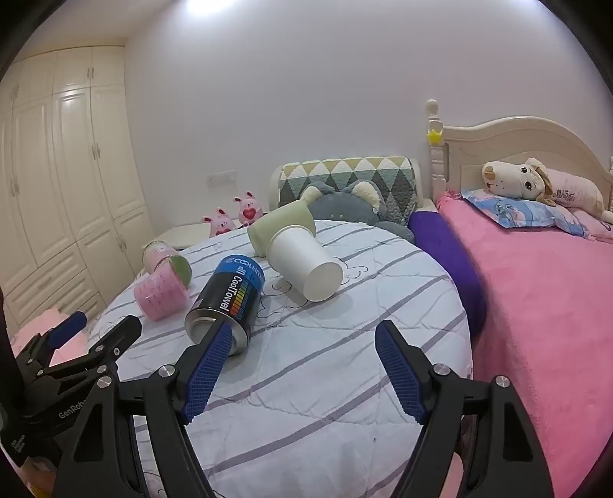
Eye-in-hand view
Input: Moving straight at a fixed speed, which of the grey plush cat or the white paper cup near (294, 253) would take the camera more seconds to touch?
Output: The grey plush cat
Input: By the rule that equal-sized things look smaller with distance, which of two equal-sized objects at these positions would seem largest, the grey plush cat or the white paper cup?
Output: The white paper cup
